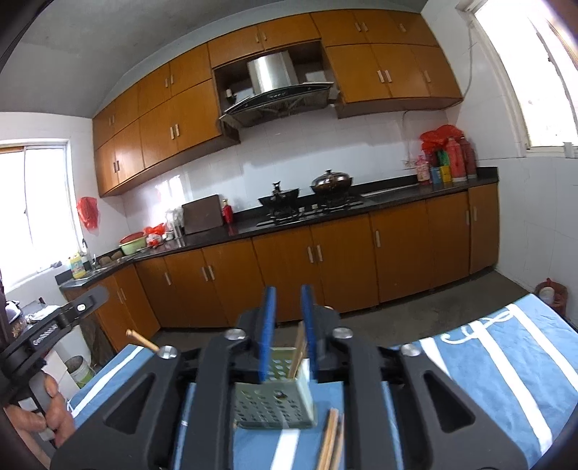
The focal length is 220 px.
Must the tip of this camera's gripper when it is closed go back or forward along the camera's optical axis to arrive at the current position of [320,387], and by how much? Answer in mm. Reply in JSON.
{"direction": "forward", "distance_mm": 204}

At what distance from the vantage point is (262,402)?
0.786ft

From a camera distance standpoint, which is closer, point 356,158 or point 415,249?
point 415,249

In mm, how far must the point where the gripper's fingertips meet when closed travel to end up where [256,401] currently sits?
224

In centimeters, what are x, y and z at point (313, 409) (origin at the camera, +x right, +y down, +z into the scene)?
(3.9, 28.1, 27.6)

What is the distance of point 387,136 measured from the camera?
5.448ft

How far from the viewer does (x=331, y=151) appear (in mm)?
1755

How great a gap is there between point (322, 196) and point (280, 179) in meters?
0.47

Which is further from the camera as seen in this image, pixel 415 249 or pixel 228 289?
pixel 228 289

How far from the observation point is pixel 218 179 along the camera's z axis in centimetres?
192.1

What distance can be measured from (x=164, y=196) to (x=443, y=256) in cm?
253.5

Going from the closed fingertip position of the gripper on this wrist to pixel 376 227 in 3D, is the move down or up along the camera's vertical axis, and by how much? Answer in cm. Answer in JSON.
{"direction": "up", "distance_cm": 8.1}

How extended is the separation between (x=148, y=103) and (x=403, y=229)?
230.6cm

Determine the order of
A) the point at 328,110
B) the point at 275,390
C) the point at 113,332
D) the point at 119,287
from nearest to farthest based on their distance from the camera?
the point at 275,390 < the point at 113,332 < the point at 119,287 < the point at 328,110

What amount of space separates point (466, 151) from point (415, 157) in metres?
0.50

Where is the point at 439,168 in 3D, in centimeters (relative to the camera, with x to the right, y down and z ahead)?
(124.4, -54.6, 148.0)

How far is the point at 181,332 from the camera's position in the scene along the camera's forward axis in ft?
5.54

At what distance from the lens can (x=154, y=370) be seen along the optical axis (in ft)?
0.19

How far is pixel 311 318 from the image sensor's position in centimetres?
9.1

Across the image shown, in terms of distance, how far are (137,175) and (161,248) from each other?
0.71 meters

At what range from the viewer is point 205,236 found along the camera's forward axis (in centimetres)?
167.5

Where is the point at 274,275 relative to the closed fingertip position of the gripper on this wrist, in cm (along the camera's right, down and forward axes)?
(-9.4, 23.1, 131.7)

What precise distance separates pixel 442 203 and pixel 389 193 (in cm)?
43.9

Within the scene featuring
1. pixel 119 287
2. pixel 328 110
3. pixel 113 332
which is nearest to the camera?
pixel 113 332

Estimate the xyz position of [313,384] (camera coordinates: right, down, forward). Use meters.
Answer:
(0.047, 0.277, 0.346)

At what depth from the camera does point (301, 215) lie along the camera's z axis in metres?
1.45

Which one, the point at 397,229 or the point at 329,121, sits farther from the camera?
the point at 329,121
